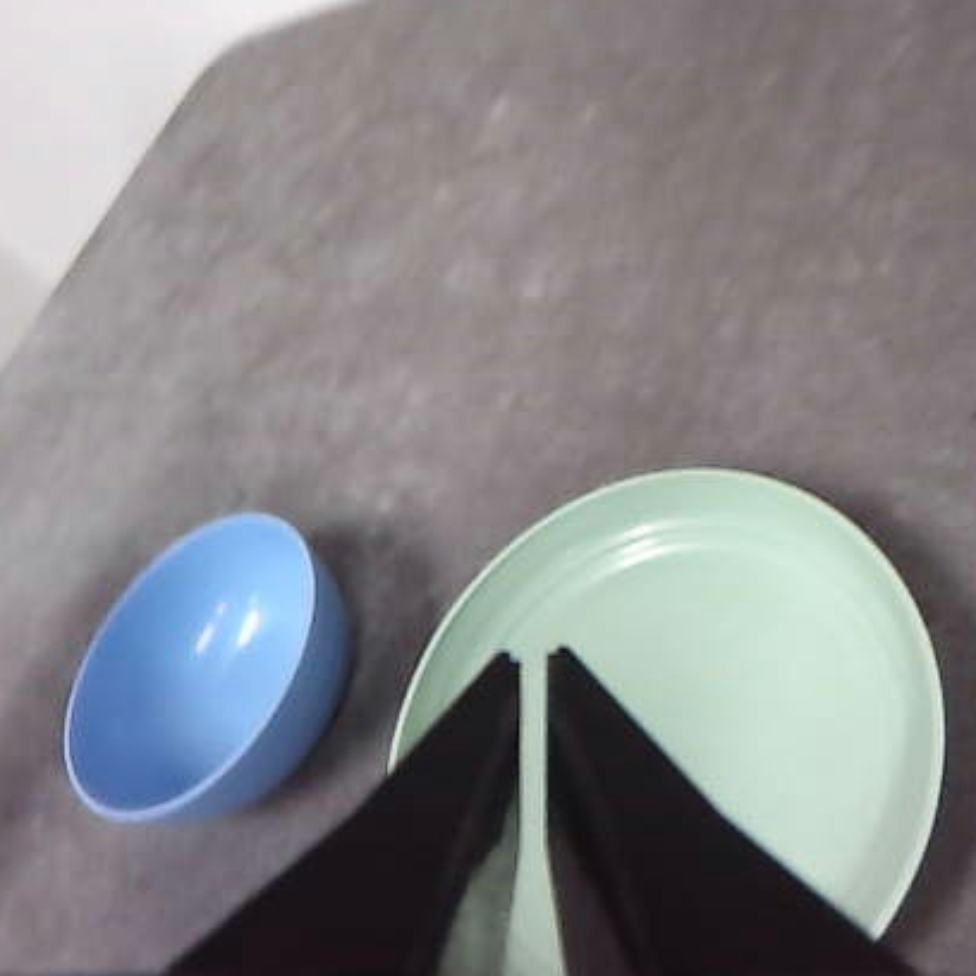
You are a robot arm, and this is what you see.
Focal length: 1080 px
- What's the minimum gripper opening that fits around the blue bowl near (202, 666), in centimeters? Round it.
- 13 cm, roughly.
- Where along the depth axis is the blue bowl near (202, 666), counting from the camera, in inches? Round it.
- It's roughly 20 in from the lens.
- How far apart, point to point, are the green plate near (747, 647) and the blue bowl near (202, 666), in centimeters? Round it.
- Looks like 26 cm.
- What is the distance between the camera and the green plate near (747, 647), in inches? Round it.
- It's roughly 15 in from the lens.
